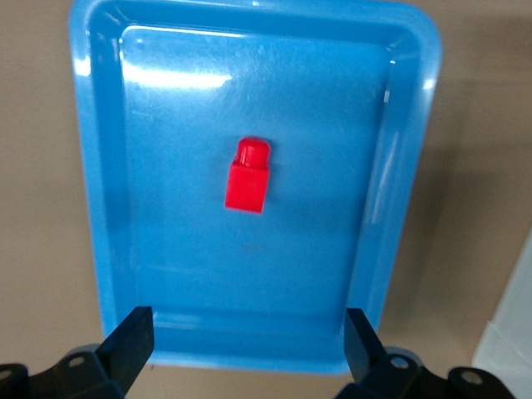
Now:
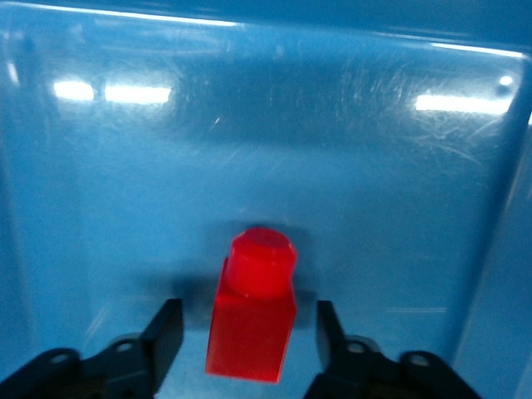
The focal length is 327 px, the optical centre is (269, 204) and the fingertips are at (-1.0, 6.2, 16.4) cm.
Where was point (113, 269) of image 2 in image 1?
[176, 162]
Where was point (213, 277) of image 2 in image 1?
[227, 166]
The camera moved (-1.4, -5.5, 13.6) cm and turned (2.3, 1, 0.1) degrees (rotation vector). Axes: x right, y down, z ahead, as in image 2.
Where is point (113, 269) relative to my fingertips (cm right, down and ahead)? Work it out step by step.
In image 1: (176, 162)
Lens distortion: small
With the camera's turn undone = (176, 162) rotated by (-2.3, -1, -0.1) degrees = (170, 175)
Parallax in y = 175 − 269 = -94 px
Pixels from centre = 175 − 204 = -29 px
Depth = (focal length × move down − pixels from centre × move ahead) / parallax = (327 × (-5.5) − (-29) × 13.6) / (-94) = (-1798.5 − (-394.4)) / (-94) = -1404.1 / (-94) = 14.9 cm
Right of the camera = (x − centre x) × depth / focal length = (113 − 269) × 14.9 / 327 = -7.1 cm
Down from the camera = (y − centre y) × depth / focal length = (269 − 204) × 14.9 / 327 = 3.0 cm
From the fingertips = (right, down, depth) − fingertips = (-7.1, 3.0, 14.9) − (-1.0, 6.2, 16.4) = (-6.1, -3.2, -1.5) cm
Between the fingers? no
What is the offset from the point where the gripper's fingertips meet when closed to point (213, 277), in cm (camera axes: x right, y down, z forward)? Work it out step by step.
In image 1: (227, 166)
Lens distortion: small
With the camera's turn undone = (227, 166) rotated by (-2.3, -1, -0.1) degrees = (221, 179)
Parallax in y = 179 − 277 = -98 px
Pixels from centre = 179 − 204 = -25 px
Depth = (focal length × move down − pixels from centre × move ahead) / parallax = (327 × (-5.5) − (-25) × 13.6) / (-98) = (-1798.5 − (-340)) / (-98) = -1458.5 / (-98) = 14.9 cm
Right of the camera = (x − centre x) × depth / focal length = (213 − 269) × 14.9 / 327 = -2.6 cm
Down from the camera = (y − centre y) × depth / focal length = (277 − 204) × 14.9 / 327 = 3.3 cm
From the fingertips = (right, down, depth) − fingertips = (-2.6, 3.3, 14.9) − (-1.0, 6.2, 16.4) = (-1.6, -2.9, -1.5) cm
Between the fingers? no
